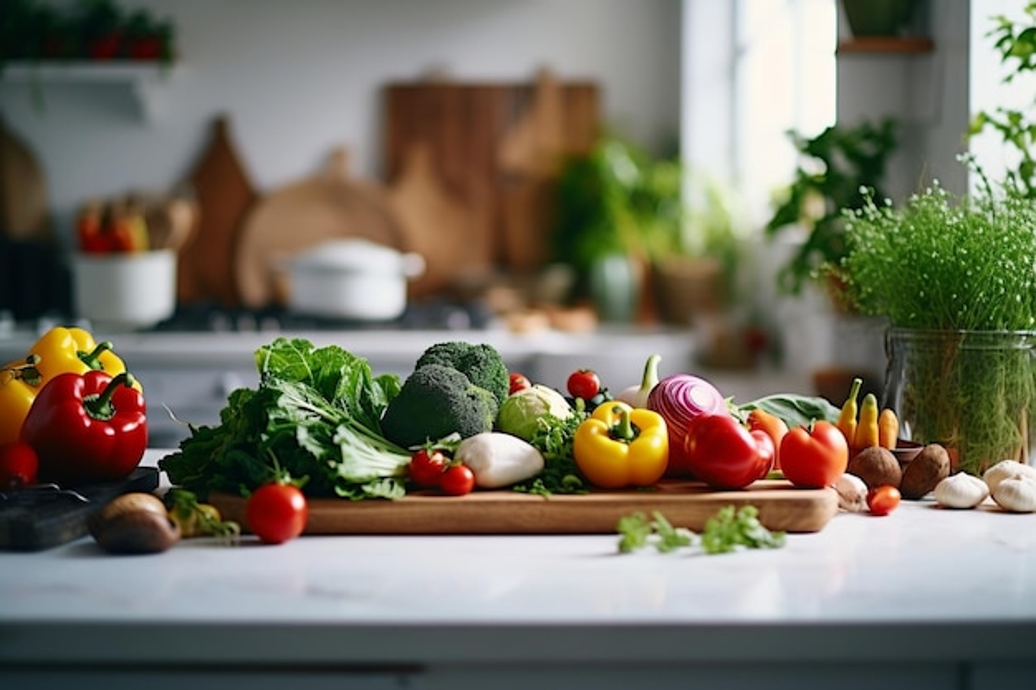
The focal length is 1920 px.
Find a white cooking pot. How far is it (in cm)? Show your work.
Pixel: (351, 280)
Edges: (288, 285), (422, 272)
Size in the image = sqrt((422 - 288)^2 + (285 - 272)^2) = 135 px
True size: about 27.8 cm
Distance from the camera = focal length * true size / size in the image = 1920 * 27.8 / 135 = 395.4 cm
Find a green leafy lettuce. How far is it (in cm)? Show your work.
Pixel: (298, 431)
Edges: (159, 460), (398, 391)
Size in the image = sqrt((398 - 159)^2 + (460 - 391)^2) = 249 px
True size: about 24.8 cm
Distance from the camera = focal length * true size / size in the image = 1920 * 24.8 / 249 = 191.2 cm
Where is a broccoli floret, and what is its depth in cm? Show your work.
Pixel: (437, 407)
Edges: (381, 419), (495, 397)
Size in the image = sqrt((495 - 381)^2 + (419 - 397)^2) = 116 px
True size: about 11.9 cm
Distance from the camera = focal length * true size / size in the image = 1920 * 11.9 / 116 = 197.0 cm
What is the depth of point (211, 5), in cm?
481.0
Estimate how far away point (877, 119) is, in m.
2.955
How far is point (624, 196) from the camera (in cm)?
465.7
